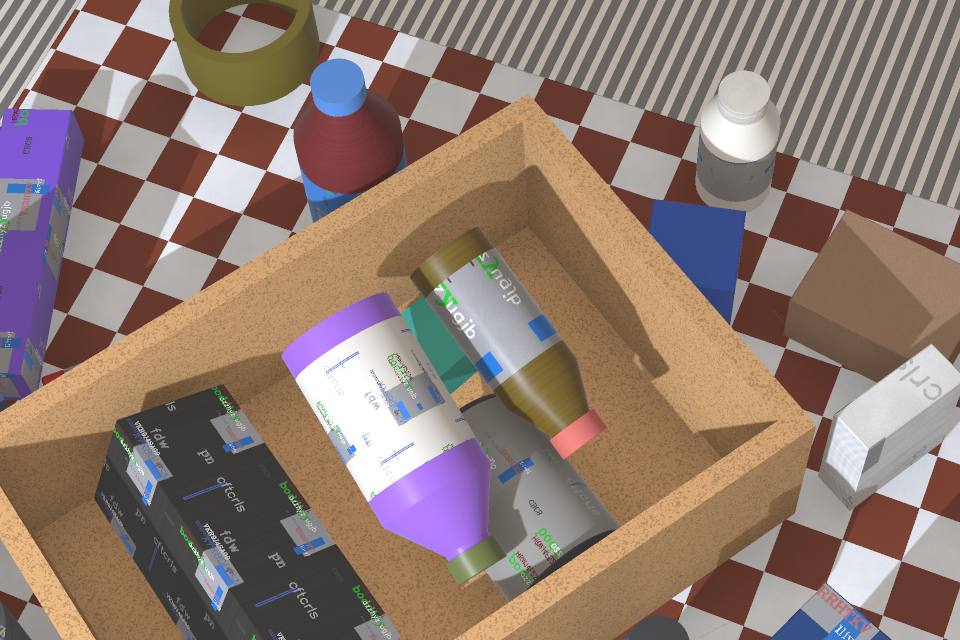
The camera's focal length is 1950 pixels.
The estimated depth of the box at <876, 300> from the camera is one hundred thirteen centimetres.
Along the camera's viewing axis, the bottle at <737, 143> is one hundred fifteen centimetres out.
The estimated depth of point <562, 202> from the camera is one hundred thirteen centimetres.
Measured from the camera, the closer of point <507, 81> and point <329, 356> is point <329, 356>.
